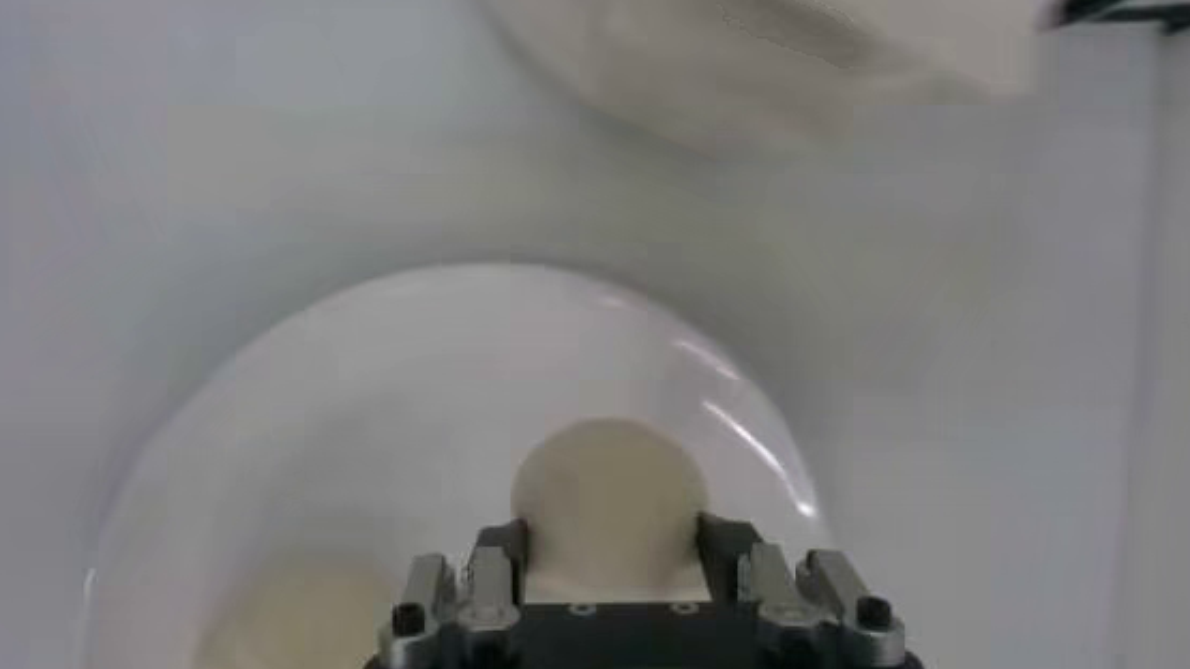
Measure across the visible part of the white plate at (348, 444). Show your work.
Physical size ≈ 25.6 cm
Edges: (91, 583), (736, 367)
Size in the image = √((736 - 91)² + (583 - 367)²) = 680 px
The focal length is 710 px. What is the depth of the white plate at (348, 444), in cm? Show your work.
Distance from the camera = focal length · physical size / size in the image = 710 · 25.6 / 680 = 26.7 cm
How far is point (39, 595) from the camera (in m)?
0.259
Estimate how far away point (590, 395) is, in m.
0.297
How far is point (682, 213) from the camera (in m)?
0.318
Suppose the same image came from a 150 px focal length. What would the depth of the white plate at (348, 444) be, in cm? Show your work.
Distance from the camera = focal length · physical size / size in the image = 150 · 25.6 / 680 = 5.6 cm
